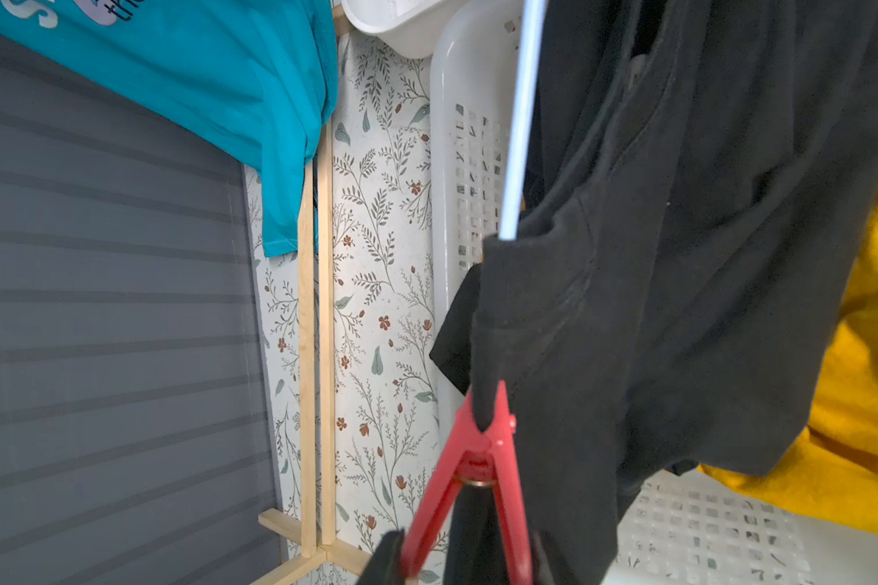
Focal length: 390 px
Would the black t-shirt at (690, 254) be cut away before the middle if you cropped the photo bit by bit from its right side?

yes

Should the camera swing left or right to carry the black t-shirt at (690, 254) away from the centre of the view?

left

